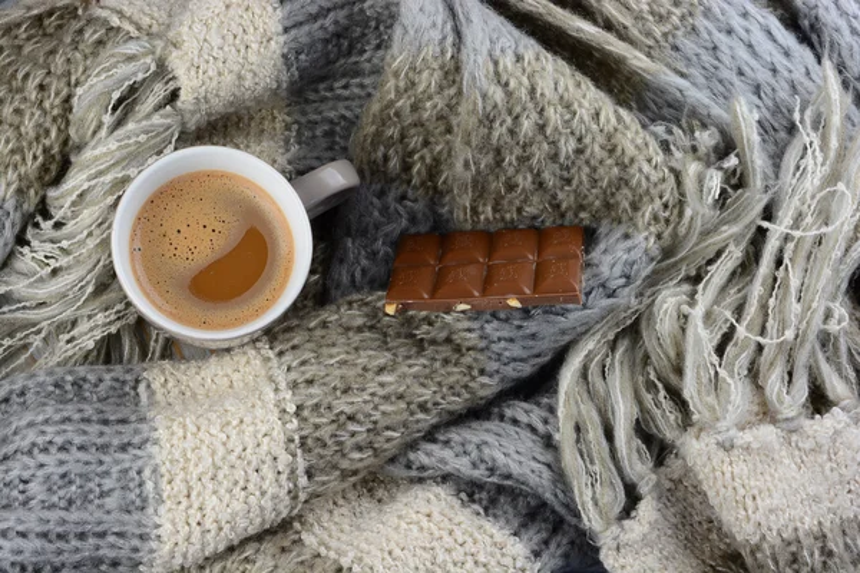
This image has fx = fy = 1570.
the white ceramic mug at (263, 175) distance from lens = 69.7 cm
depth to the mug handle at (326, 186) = 69.6 cm
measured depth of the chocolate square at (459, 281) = 67.5 cm
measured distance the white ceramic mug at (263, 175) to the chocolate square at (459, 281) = 10.1 cm
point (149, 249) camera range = 69.2 cm
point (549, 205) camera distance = 69.1 cm
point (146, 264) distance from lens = 69.1 cm
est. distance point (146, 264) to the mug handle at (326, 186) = 8.6 cm
